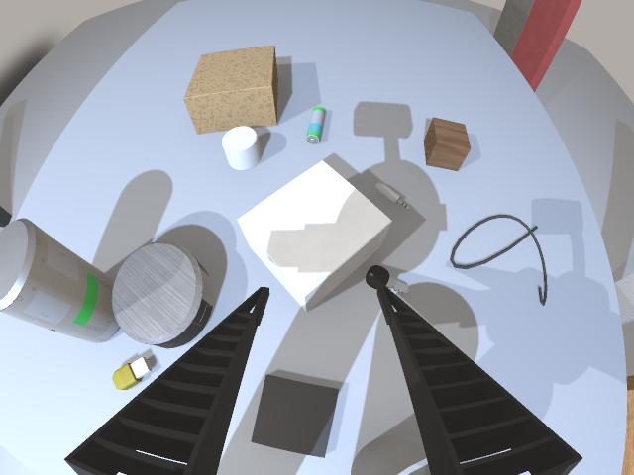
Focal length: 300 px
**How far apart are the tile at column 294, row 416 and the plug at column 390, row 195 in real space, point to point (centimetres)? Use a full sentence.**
The estimated distance from the plug at column 390, row 195 to the tile at column 294, row 416 is 20.6 centimetres.

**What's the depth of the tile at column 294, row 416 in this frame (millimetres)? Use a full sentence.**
The tile at column 294, row 416 lies at roughly 186 millimetres from the camera.

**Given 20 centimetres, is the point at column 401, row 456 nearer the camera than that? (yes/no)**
yes

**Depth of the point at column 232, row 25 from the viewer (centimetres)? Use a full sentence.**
In camera coordinates, the point at column 232, row 25 has a depth of 46.7 centimetres.

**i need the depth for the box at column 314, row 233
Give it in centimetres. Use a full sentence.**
The camera is separated from the box at column 314, row 233 by 20.7 centimetres.

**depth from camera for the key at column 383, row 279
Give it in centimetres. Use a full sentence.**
The depth of the key at column 383, row 279 is 23.9 centimetres.

